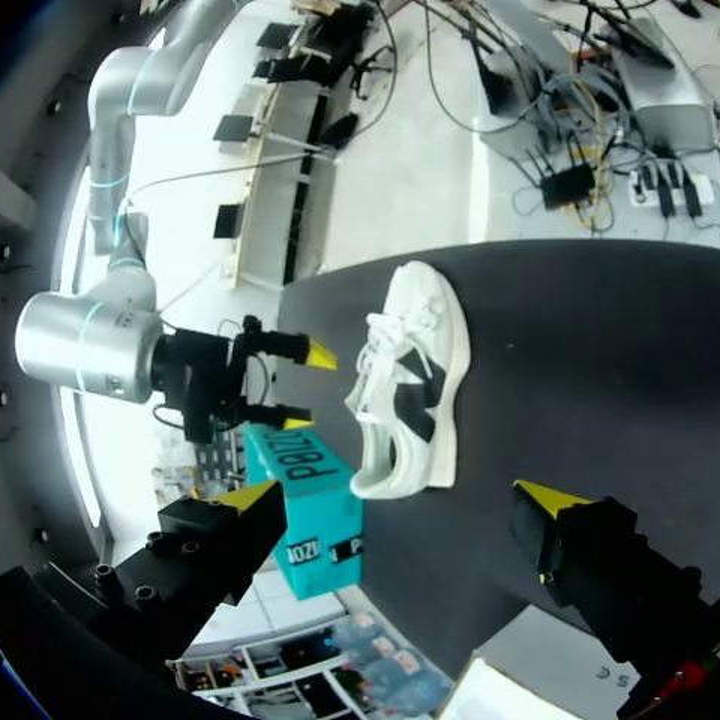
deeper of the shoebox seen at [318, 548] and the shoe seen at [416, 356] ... the shoebox
